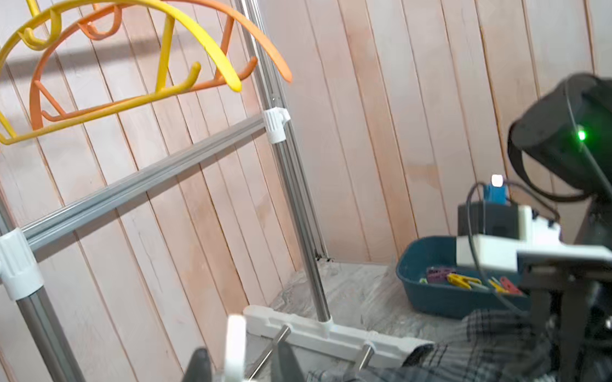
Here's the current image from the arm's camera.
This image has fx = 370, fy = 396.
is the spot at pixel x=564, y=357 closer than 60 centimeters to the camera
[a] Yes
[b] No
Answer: a
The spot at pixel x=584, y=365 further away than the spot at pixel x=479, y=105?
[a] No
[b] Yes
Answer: a
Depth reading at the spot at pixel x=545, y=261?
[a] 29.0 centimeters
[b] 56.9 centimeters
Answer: a
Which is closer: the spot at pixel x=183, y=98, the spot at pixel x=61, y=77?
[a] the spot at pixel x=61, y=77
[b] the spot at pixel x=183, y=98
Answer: a
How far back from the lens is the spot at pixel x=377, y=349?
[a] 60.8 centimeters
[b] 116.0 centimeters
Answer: a
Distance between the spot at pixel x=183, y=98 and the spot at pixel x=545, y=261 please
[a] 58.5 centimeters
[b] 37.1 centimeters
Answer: a
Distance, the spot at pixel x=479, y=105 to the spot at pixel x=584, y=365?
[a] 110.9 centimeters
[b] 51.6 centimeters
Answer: b
